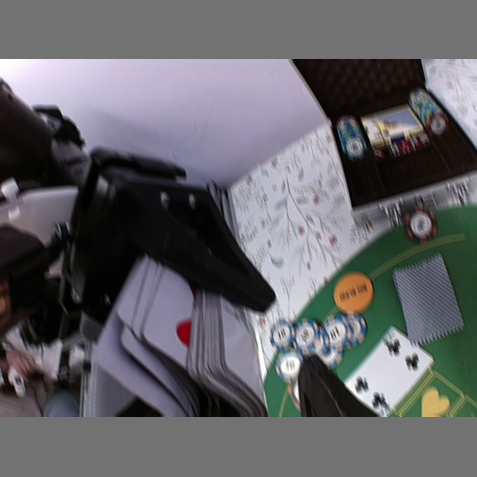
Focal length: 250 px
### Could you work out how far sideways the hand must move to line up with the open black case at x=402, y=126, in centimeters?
Roughly 24.9 centimeters right for the open black case at x=402, y=126.

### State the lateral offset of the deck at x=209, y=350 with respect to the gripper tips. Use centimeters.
Roughly 1.1 centimeters left.

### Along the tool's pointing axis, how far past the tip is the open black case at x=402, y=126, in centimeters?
28.6 centimeters or so.

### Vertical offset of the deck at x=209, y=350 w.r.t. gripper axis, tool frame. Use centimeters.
You need 2.5 centimeters up.

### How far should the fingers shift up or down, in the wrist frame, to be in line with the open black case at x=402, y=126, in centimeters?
Jog 10.8 centimeters up.

